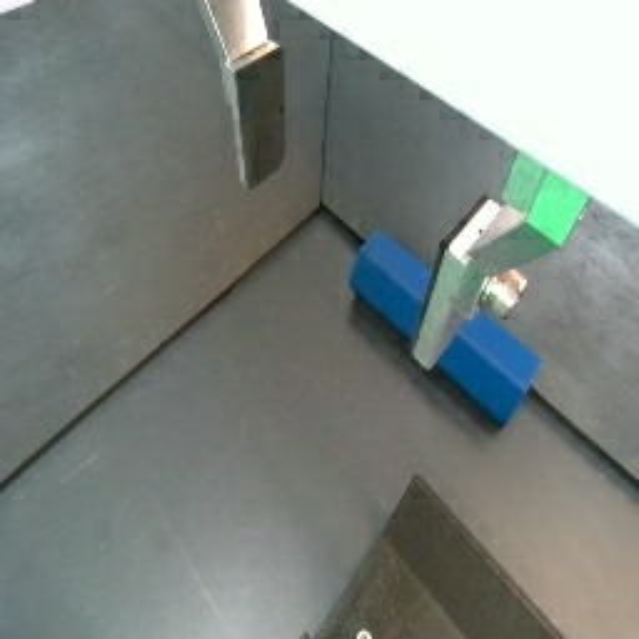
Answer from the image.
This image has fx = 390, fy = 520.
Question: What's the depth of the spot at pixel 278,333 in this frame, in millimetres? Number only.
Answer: 343

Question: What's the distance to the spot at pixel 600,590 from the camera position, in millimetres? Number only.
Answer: 251

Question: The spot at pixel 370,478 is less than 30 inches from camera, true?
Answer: Yes

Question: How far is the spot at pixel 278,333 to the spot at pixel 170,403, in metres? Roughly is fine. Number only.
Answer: 0.10

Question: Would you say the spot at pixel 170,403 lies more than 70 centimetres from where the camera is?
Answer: No

